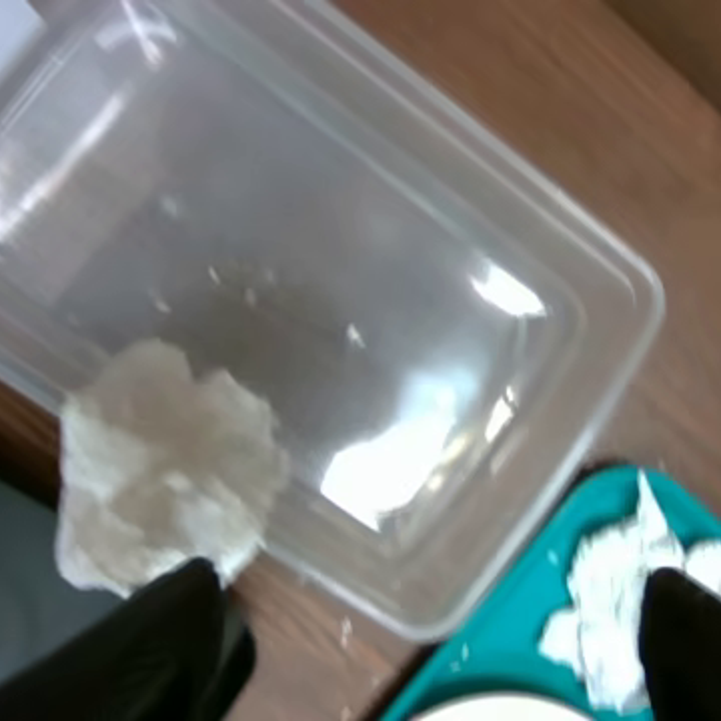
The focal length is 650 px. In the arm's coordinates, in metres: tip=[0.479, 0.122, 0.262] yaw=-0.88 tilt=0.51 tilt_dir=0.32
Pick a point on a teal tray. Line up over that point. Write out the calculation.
Teal tray: pixel (483, 661)
Where the gripper would land: (335, 431)
Error right in the image ≈ 0.084 m
Error up in the image ≈ -0.132 m
Image right, in the arm's axes = (cos(yaw), sin(yaw)) = (cos(-0.88), sin(-0.88)) = (0.637, -0.771)
Image up, in the arm's axes = (-sin(yaw), cos(yaw)) = (0.771, 0.637)
Move = error right × image right + error up × image up = 0.084 × (0.637, -0.771) + (-0.132) × (0.771, 0.637) = (-0.048, -0.149) m
Target = tip + move = (0.479, 0.122) + (-0.048, -0.149) = (0.431, -0.027) m
Distance to move = √((-0.048)² + (-0.149)²) = 0.157 m
Lined up before the move (within 0.02 m)? 0.157 ≥ 0.02, so no
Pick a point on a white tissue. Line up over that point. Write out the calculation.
White tissue: pixel (177, 467)
Where the gripper would land: (335, 431)
Error right in the image ≈ -0.064 m
Error up in the image ≈ -0.003 m
Image right, in the arm's axes = (cos(yaw), sin(yaw)) = (cos(-0.88), sin(-0.88)) = (0.637, -0.771)
Image up, in the arm's axes = (-sin(yaw), cos(yaw)) = (0.771, 0.637)
Move = error right × image right + error up × image up = -0.064 × (0.637, -0.771) + (-0.003) × (0.771, 0.637) = (-0.043, 0.047) m
Target = tip + move = (0.479, 0.122) + (-0.043, 0.047) = (0.436, 0.169) m
Distance to move = √((-0.043)² + 0.047²) = 0.064 m
Lined up before the move (within 0.02 m)? 0.064 ≥ 0.02, so no
